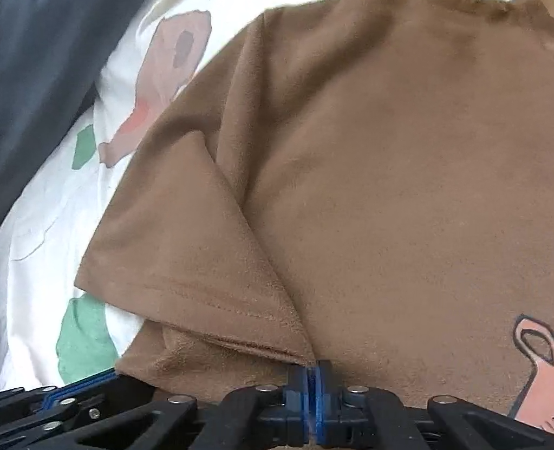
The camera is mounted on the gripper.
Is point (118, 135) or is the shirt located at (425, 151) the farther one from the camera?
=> Point (118, 135).
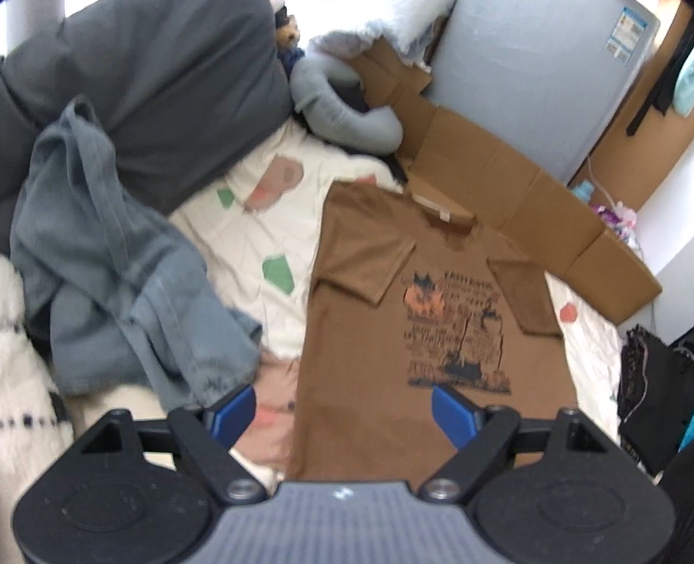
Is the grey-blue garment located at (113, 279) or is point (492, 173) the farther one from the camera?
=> Point (492, 173).
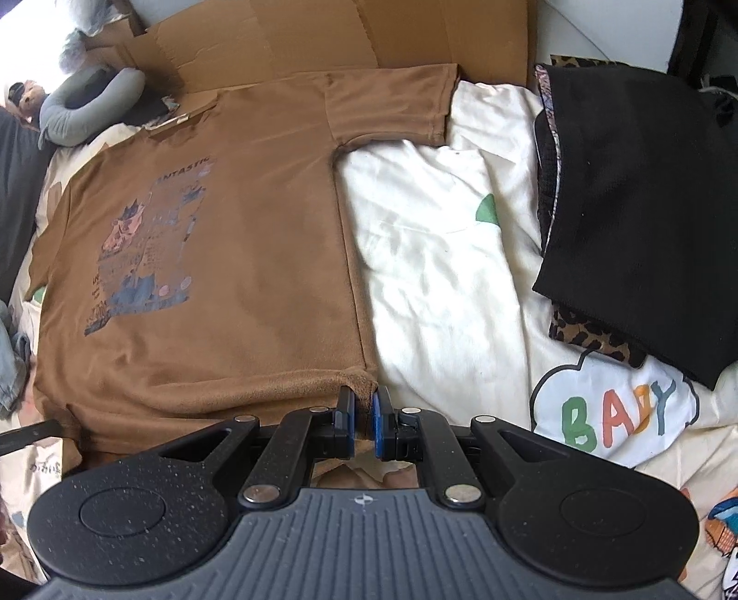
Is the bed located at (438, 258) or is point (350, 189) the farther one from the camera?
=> Point (350, 189).
